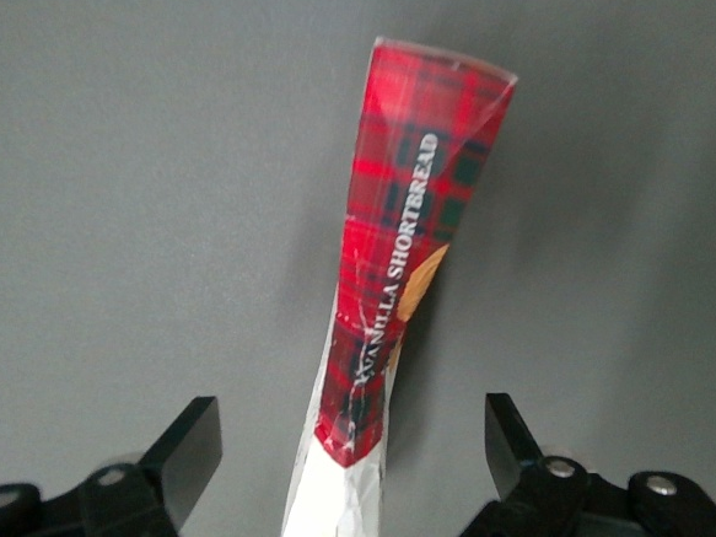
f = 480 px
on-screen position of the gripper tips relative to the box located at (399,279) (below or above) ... below
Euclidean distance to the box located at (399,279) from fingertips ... 2.5 in
